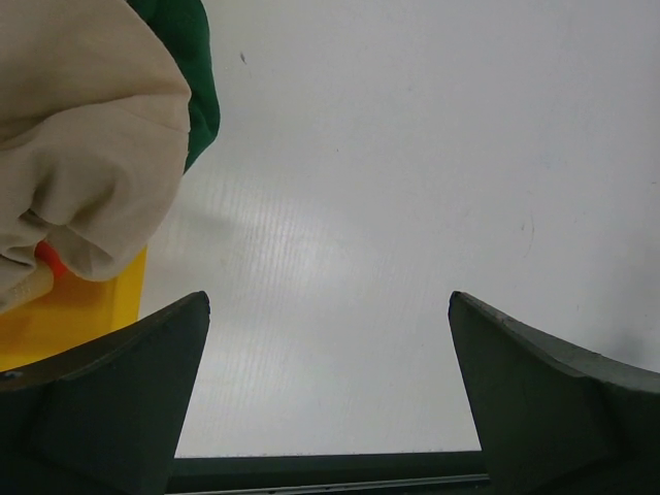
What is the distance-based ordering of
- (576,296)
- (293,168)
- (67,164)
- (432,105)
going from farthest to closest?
(576,296) > (432,105) > (293,168) > (67,164)

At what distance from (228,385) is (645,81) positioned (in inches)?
21.88

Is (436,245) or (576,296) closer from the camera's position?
(436,245)

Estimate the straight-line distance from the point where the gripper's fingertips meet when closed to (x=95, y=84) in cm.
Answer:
12.0

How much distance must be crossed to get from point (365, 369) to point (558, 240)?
0.257m

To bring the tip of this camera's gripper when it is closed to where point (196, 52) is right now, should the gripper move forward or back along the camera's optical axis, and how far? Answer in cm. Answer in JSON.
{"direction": "forward", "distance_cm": 3.3}

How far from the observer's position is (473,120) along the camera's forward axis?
0.349 metres

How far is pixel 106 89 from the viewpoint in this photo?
15.4 cm

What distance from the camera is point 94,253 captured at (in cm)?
16.9

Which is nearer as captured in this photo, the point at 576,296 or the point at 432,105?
the point at 432,105

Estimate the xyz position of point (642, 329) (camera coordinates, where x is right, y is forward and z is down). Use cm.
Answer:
(42.6, 53.5, 9.6)

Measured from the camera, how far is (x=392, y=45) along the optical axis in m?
0.304

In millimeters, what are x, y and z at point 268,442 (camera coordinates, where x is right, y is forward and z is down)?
(-45, 306, 140)

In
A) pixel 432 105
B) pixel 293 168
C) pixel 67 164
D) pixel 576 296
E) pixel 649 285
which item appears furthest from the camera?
pixel 649 285

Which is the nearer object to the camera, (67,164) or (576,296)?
(67,164)

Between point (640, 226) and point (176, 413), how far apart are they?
0.584 metres

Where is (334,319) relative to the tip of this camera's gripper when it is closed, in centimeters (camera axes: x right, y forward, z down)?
(0.7, 16.5, 3.1)

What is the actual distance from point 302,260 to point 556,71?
1.044 ft

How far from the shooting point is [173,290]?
10.24 inches

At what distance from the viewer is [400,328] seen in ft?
1.130

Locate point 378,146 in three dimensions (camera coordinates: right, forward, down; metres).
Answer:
(0.039, 0.311, -0.085)

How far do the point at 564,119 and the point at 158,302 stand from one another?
0.414m

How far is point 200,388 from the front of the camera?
0.277 meters

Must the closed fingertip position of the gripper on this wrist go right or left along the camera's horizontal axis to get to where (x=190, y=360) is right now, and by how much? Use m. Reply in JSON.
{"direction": "left", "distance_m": 0.042}

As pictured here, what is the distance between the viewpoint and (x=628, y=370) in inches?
3.04

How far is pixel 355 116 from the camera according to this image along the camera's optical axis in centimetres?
29.8

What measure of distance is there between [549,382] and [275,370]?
0.242 m
